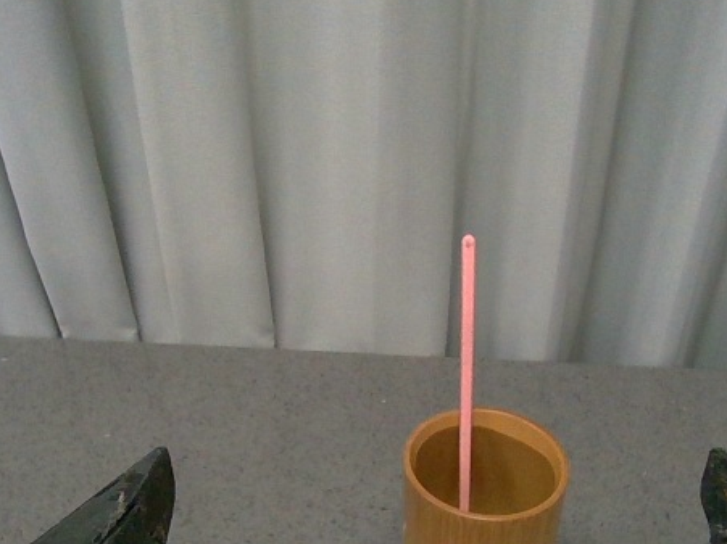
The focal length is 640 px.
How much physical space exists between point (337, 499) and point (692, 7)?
46.9 centimetres

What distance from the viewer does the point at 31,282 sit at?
0.64 m

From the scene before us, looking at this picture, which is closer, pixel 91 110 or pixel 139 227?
pixel 91 110

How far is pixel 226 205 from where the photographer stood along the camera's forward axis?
577mm

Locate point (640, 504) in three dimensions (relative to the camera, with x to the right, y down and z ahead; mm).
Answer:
(203, 170, 453)

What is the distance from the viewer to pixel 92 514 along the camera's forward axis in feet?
0.26

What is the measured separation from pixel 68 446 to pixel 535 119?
1.547 feet

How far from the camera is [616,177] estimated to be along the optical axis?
1.933ft

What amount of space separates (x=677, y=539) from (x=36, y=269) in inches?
23.84

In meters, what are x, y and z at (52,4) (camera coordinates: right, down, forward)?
(-0.246, -0.212, 0.526)

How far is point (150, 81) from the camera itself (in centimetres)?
52.4

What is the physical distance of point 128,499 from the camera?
8.3cm

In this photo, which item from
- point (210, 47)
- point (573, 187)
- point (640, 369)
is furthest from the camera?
point (640, 369)

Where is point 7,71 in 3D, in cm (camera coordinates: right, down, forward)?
(-28.5, -16.0, 52.7)

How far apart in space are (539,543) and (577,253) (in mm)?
354

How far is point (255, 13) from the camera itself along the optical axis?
53.6 cm

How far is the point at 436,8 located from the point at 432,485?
0.35 metres

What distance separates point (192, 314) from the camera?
63.6 cm

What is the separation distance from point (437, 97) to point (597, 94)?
13.0 centimetres

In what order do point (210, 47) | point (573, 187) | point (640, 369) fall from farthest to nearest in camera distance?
point (640, 369), point (573, 187), point (210, 47)

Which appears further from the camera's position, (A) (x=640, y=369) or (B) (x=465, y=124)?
(A) (x=640, y=369)

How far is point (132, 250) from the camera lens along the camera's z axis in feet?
2.08

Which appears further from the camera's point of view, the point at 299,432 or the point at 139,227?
the point at 139,227
